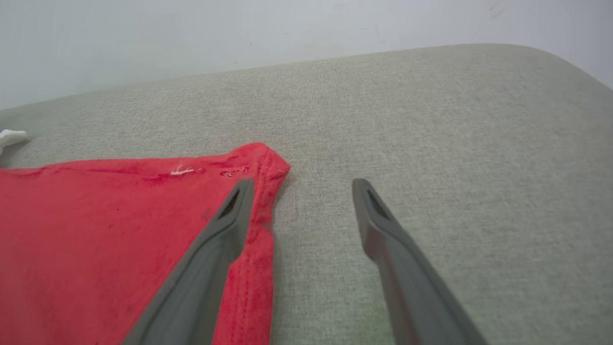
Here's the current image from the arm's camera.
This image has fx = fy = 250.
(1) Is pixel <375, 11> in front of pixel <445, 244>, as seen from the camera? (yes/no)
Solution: no
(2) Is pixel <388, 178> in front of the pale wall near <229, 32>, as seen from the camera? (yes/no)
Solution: yes
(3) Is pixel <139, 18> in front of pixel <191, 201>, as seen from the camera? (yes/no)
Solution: no
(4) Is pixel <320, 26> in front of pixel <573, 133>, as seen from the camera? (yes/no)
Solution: no
